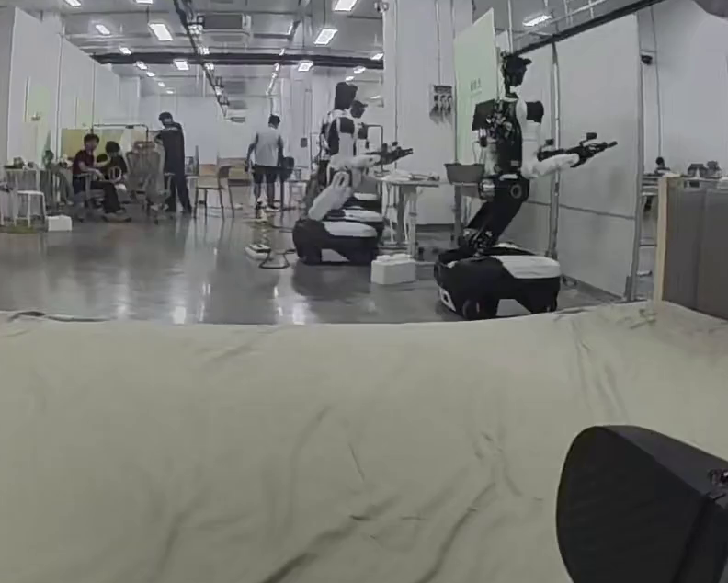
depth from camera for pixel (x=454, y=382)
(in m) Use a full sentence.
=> Looking through the camera, pixel (x=454, y=382) is about 0.984 m away.
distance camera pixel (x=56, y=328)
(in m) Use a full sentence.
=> The z-distance from the camera to pixel (x=56, y=328) is 1.081 m.
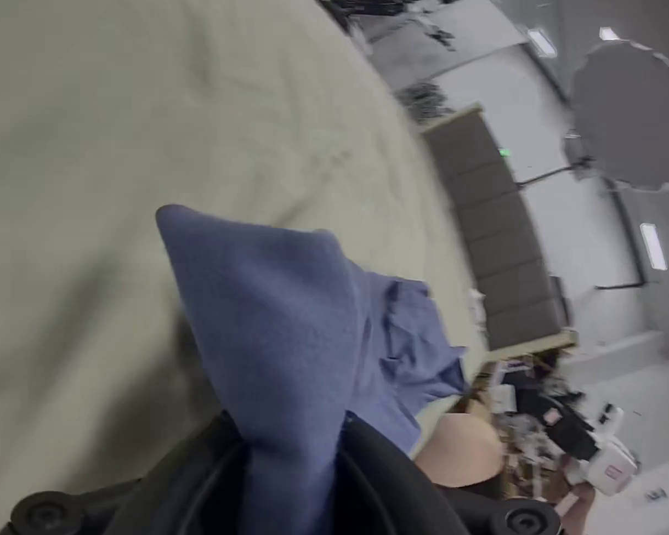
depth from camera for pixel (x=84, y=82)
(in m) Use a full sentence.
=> Looking through the camera, pixel (x=84, y=82) is about 0.113 m away.
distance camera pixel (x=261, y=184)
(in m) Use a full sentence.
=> The z-distance from the camera to pixel (x=261, y=184) is 0.225 m.
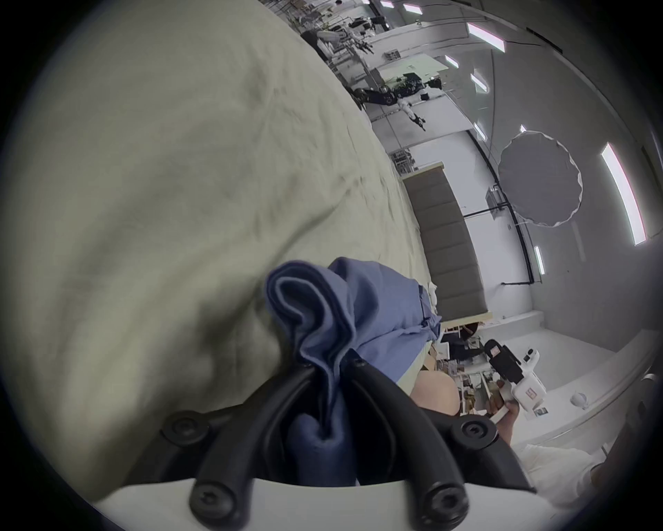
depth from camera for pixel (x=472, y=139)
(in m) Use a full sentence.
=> Looking through the camera, pixel (x=472, y=139) is about 5.810 m away.
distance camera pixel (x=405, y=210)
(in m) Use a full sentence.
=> The z-distance from the camera to pixel (x=405, y=210) is 0.904 m.
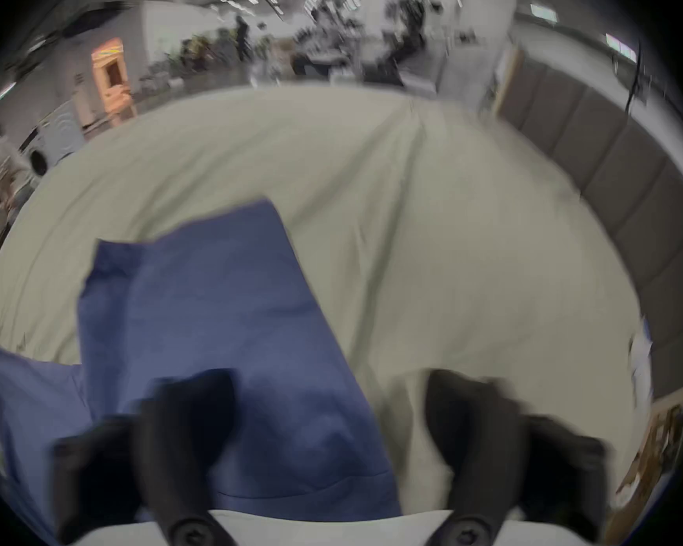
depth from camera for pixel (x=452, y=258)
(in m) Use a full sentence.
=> Looking through the camera, pixel (x=452, y=258) is about 0.163 m away.
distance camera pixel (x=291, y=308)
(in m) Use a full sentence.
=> The z-distance from the camera to pixel (x=291, y=308) is 0.126 m.
